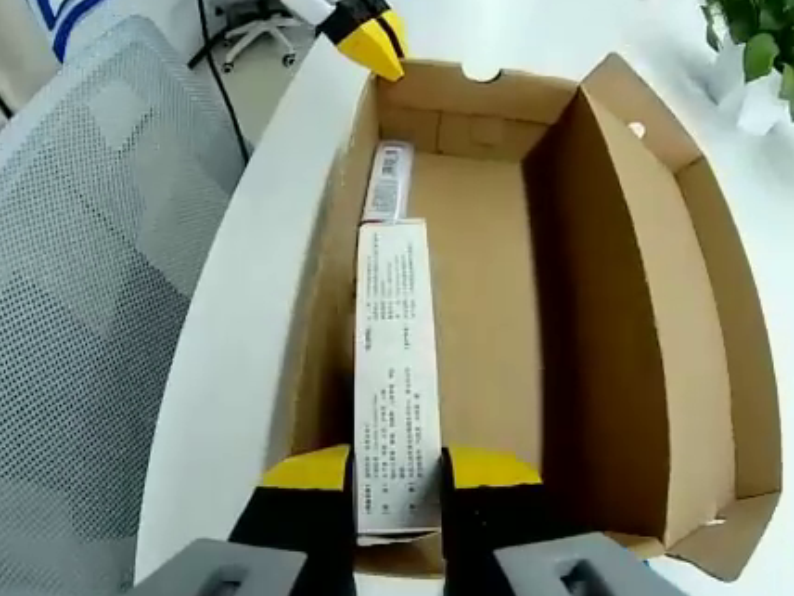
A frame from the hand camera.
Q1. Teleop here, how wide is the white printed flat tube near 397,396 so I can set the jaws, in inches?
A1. 1.1 inches

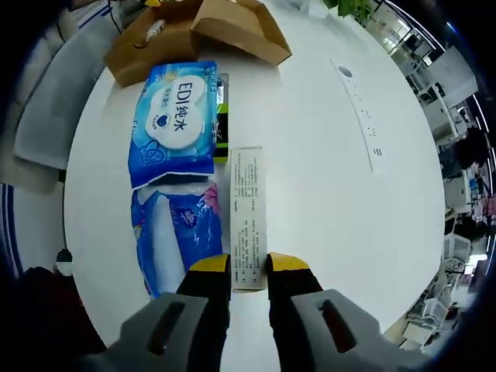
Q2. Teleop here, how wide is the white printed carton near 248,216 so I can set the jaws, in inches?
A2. 1.0 inches

